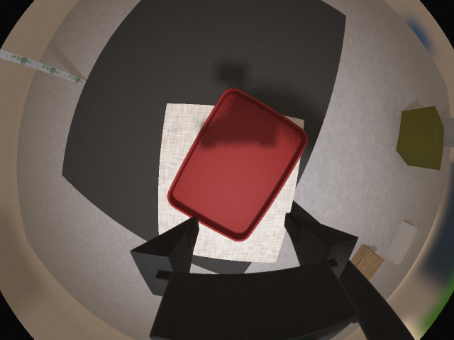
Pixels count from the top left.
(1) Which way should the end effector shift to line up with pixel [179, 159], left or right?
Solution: Left.
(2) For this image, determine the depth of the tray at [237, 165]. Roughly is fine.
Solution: 37 centimeters.
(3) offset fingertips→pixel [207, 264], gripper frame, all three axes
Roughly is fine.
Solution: Left: 7 centimeters, down: 28 centimeters and forward: 20 centimeters.
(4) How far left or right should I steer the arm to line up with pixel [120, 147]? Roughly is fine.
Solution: Left: 31 centimeters.
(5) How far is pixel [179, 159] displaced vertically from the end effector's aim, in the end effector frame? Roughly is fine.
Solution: Up: 2 centimeters.
